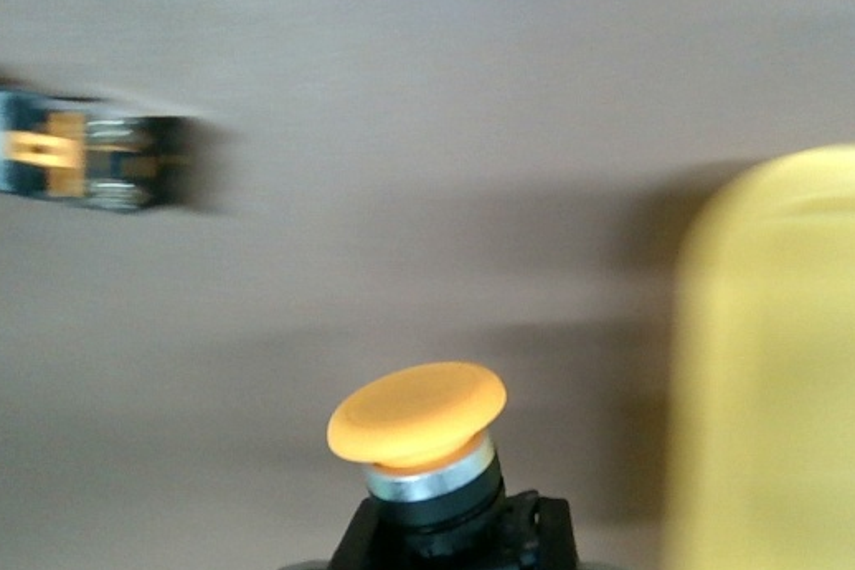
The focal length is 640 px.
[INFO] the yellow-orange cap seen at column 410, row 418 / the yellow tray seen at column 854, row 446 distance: 18.4 cm
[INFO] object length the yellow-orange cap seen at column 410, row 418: 3.9 cm
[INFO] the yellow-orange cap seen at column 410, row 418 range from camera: 13.8 cm
